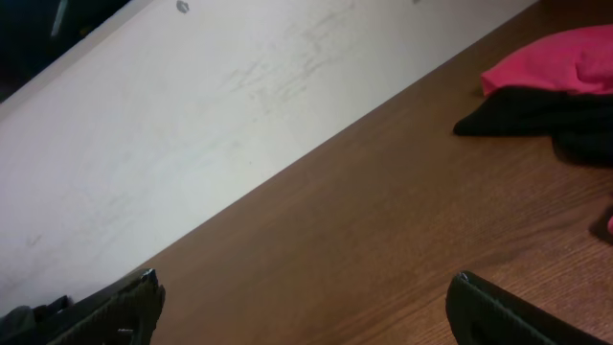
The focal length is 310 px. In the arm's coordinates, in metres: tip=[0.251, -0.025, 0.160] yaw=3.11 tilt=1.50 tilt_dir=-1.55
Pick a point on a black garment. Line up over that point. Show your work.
Black garment: pixel (536, 113)
Spot straight below the gripper: below the image
Error right in the image ≈ 0.193 m
Error up in the image ≈ 0.257 m
Image right, in the arm's axes = (cos(yaw), sin(yaw)) = (cos(3.11), sin(3.11)) = (-1.000, 0.032)
Image up, in the arm's axes = (-sin(yaw), cos(yaw)) = (-0.032, -1.000)
Move = error right * image right + error up * image up = 0.193 * (-1.000, 0.032) + 0.257 * (-0.032, -1.000) = (-0.201, -0.251) m
Goal = tip + move = (0.251, -0.025) + (-0.201, -0.251) = (0.050, -0.276) m
Length of the move = sqrt((-0.201)^2 + (-0.251)^2) = 0.322 m
Lined up to begin with (within 0.02 m)? 0.322 >= 0.02, so no
